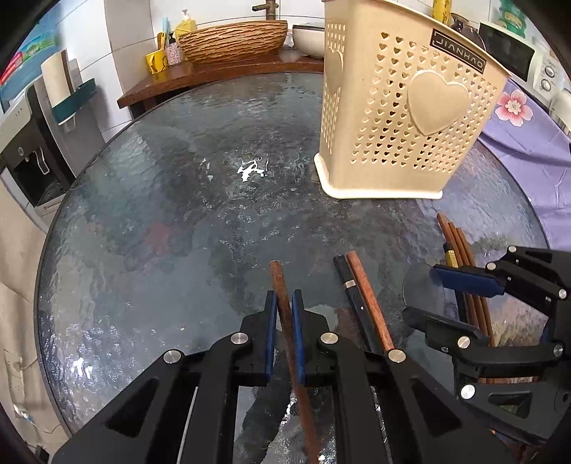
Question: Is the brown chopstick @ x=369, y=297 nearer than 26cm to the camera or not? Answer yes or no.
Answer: yes

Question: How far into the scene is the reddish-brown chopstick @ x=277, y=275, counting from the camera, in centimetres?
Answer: 13.4cm

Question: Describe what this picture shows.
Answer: A black robotic gripper is over a dark, shiny round table with several chopsticks and a cream plastic holder with heart-shaped holes, with a kitchen counter in the background.

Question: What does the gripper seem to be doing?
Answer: It seems to be picking up chopsticks, perhaps to put them in the holder.

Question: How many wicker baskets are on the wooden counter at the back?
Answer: Just one.

